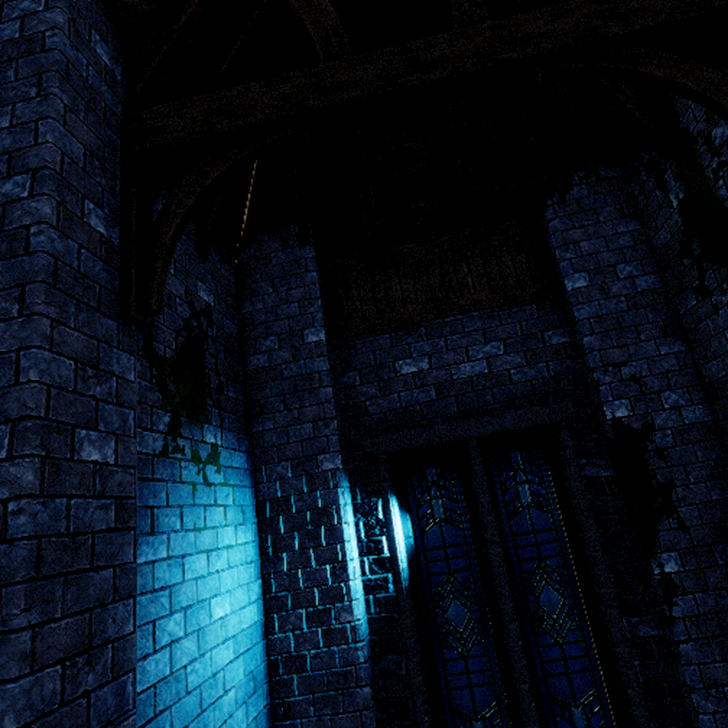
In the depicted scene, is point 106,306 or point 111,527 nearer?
point 111,527

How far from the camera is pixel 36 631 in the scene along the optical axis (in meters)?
2.14

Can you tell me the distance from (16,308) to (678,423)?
541 cm

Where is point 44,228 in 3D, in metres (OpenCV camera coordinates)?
(-1.76, -0.75, 2.69)

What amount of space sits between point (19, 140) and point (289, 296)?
3.07 m

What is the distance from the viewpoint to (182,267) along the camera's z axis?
15.6ft

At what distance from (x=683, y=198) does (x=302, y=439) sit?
4.63m

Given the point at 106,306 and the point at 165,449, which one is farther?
the point at 165,449

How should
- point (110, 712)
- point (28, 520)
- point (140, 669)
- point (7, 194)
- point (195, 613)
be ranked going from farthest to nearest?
point (195, 613) > point (140, 669) > point (7, 194) > point (110, 712) > point (28, 520)

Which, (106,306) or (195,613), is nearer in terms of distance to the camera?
(106,306)

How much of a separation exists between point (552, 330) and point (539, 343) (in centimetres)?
22

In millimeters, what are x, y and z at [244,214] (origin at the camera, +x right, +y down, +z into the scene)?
(-1500, -1910, 6024)

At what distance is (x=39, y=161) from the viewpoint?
2.83 metres

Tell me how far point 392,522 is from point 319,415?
1396 mm

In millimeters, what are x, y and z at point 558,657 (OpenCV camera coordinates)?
(2014, 3030, 4630)

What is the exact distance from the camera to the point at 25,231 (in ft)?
8.84

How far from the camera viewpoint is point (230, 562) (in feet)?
14.8

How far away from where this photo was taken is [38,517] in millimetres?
2265

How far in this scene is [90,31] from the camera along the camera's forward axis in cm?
349

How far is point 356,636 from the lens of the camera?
177 inches

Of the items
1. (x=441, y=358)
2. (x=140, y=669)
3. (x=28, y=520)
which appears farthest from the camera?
(x=441, y=358)

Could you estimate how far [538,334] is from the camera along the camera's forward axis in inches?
208

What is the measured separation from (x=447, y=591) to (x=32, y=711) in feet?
12.8
